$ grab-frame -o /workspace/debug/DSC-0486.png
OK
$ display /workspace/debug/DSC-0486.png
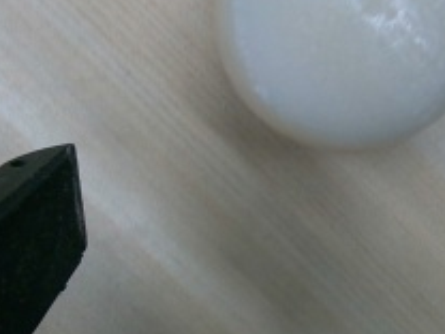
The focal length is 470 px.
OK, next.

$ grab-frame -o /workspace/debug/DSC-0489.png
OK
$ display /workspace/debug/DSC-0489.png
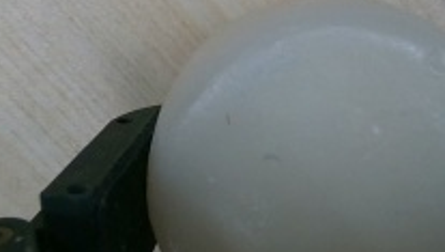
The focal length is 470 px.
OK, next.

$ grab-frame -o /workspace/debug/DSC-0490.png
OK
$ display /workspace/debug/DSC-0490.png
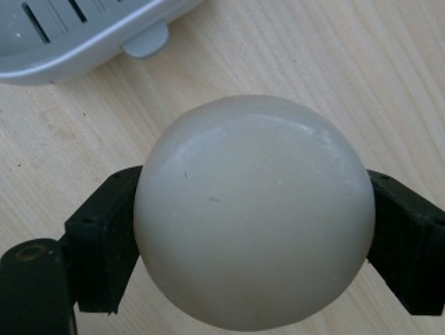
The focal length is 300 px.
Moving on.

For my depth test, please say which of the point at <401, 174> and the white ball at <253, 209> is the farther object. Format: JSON {"result": "point at <401, 174>"}
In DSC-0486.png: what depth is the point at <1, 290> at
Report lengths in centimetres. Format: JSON {"result_cm": 6.8}
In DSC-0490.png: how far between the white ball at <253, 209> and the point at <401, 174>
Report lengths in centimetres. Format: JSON {"result_cm": 15.4}
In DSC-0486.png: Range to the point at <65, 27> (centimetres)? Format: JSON {"result_cm": 13.4}
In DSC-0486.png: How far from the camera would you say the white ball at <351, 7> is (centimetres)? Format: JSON {"result_cm": 9.6}
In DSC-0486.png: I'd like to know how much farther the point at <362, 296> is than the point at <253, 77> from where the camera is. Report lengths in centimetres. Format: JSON {"result_cm": 4.3}
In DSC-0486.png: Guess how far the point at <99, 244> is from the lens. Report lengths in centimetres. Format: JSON {"result_cm": 14.2}
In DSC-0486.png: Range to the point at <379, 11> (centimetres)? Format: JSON {"result_cm": 9.6}
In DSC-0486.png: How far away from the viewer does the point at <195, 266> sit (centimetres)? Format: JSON {"result_cm": 14.3}
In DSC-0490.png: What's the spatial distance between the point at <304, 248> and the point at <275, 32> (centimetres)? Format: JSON {"result_cm": 13.2}
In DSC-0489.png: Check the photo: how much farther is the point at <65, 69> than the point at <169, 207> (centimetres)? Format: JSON {"result_cm": 3.4}
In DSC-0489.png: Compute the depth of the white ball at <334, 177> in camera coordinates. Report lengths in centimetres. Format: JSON {"result_cm": 7.1}
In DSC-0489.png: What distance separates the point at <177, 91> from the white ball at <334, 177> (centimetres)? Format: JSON {"result_cm": 2.8}
